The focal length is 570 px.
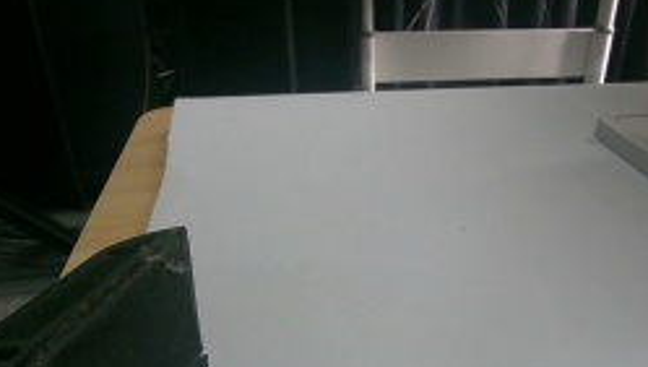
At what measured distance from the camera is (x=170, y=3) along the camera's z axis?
47.98 inches

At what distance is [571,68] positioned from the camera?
1.150 meters

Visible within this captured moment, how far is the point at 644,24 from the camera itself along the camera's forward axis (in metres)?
1.281

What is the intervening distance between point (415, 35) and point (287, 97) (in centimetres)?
81.4

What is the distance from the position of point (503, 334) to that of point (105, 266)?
0.474 ft

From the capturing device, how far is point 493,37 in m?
1.150

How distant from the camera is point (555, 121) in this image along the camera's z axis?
1.193 ft

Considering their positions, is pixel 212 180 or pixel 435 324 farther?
pixel 212 180

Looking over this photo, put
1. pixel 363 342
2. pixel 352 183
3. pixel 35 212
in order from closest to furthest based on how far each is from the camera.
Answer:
pixel 363 342 → pixel 352 183 → pixel 35 212

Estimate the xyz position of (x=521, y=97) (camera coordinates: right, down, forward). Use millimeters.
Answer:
(147, -64, 410)

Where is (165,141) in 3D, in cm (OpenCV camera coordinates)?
(-9.9, -2.6, 38.7)

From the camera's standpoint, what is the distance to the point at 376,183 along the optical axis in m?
0.294

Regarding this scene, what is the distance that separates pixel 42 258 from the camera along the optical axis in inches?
45.36

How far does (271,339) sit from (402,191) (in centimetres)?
11.8

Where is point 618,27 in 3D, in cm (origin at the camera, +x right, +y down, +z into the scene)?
(70.2, -37.7, 129.3)

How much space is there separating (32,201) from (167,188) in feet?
3.515

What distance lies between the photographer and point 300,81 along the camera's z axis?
4.150ft

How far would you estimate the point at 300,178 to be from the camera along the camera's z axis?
0.304 meters

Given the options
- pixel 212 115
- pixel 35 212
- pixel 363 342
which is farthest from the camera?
pixel 35 212

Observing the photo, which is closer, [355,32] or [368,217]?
[368,217]

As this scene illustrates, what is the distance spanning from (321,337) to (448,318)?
46 mm

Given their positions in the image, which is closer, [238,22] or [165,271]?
[165,271]

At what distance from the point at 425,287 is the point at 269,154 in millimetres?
150
